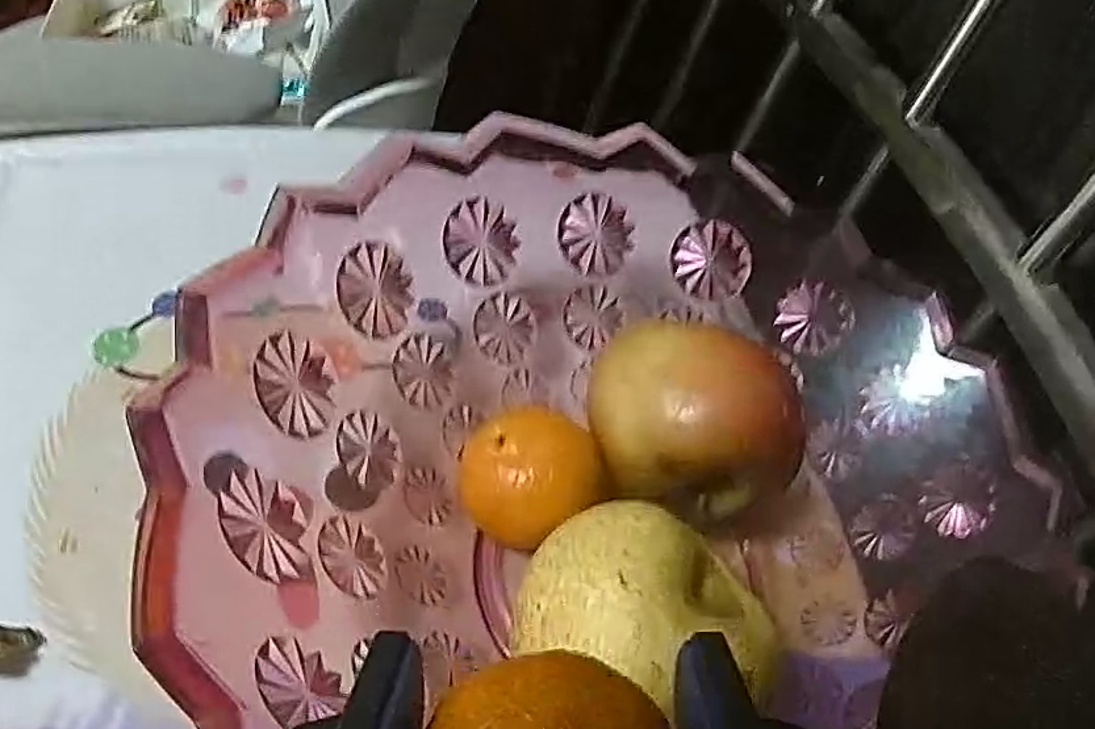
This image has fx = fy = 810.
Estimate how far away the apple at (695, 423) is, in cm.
23.9
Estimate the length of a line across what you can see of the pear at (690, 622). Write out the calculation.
True span ≈ 6.7 cm
Opposite edges: (532, 556), (780, 661)
Span in the image = √((780 - 532)² + (661 - 556)²) = 269 px
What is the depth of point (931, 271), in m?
0.385
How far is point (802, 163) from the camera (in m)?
0.484
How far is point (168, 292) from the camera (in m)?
0.270
